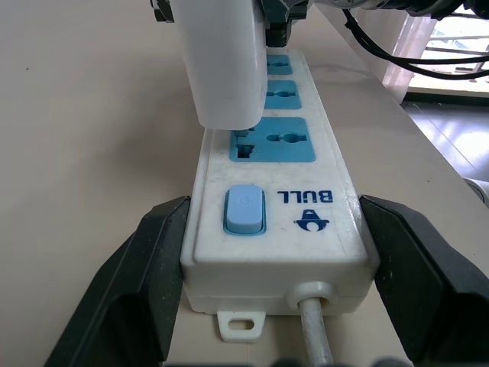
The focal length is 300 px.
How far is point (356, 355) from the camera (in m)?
0.09
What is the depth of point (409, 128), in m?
0.20
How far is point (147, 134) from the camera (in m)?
0.17
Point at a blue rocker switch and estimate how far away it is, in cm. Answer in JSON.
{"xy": [245, 202], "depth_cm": 9.1}
